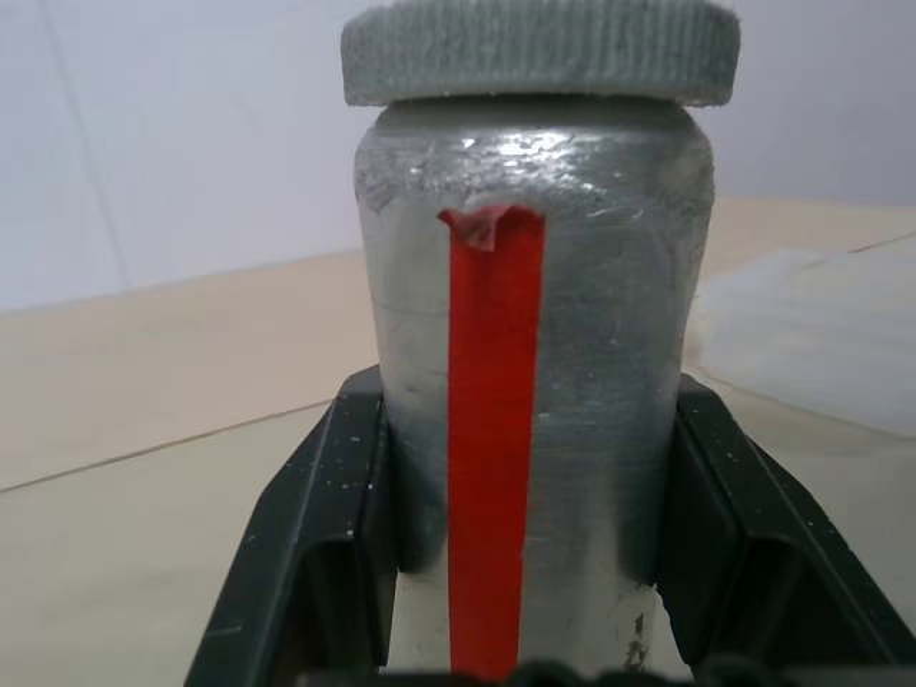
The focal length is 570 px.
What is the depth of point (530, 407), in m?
0.061
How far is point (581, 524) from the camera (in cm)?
6.6
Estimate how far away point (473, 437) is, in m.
0.063
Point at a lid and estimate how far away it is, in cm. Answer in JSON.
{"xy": [540, 52], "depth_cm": 5.3}
